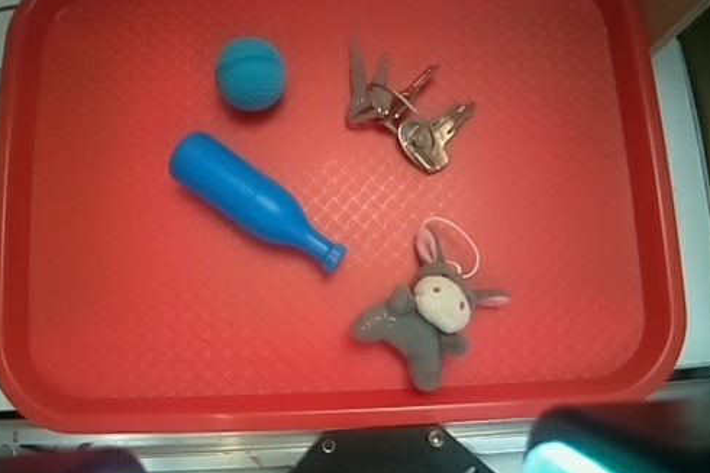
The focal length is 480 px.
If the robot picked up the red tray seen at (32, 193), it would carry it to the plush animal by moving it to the right in the frame.
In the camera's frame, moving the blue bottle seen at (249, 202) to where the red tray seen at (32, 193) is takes 14.1cm left, 1.2cm up and 2.8cm forward.
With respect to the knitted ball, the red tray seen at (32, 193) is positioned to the left in the frame.
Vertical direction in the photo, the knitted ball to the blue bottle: down.
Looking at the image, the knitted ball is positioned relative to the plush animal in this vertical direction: up.
